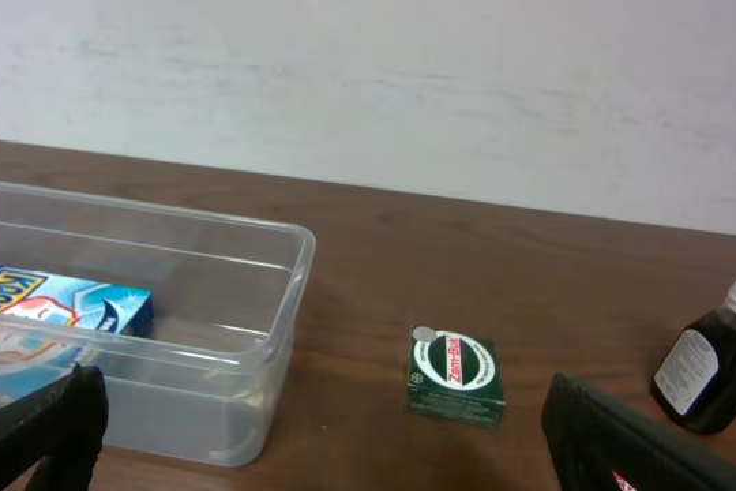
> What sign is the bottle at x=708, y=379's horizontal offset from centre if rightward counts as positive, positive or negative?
Positive
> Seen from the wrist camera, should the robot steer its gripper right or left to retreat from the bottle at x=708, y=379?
Left
